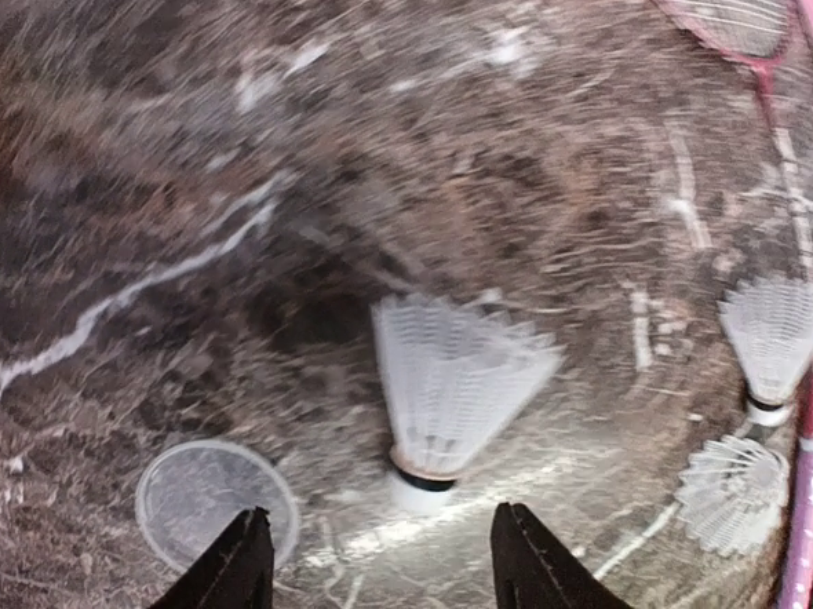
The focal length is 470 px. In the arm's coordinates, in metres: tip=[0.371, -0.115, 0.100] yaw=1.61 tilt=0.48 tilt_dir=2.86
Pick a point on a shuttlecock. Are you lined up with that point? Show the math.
Shuttlecock: at (452, 394)
Going straight down, the gripper lands at: (345, 427)
Error right in the picture ≈ 0.030 m
Error up in the picture ≈ 0.020 m
Picture right, in the arm's axes = (cos(yaw), sin(yaw)) = (cos(1.61), sin(1.61)) = (-0.039, 0.999)
Picture up, in the arm's axes = (-sin(yaw), cos(yaw)) = (-0.999, -0.039)
Move = error right × picture right + error up × picture up = 0.030 × (-0.039, 0.999) + 0.020 × (-0.999, -0.039) = (-0.021, 0.029) m
Goal = tip + move = (0.371, -0.115) + (-0.021, 0.029) = (0.350, -0.086) m
Distance to move = √((-0.021)² + 0.029²) = 0.036 m
Lined up (within 0.02 m)? 0.036 ≥ 0.02, so no
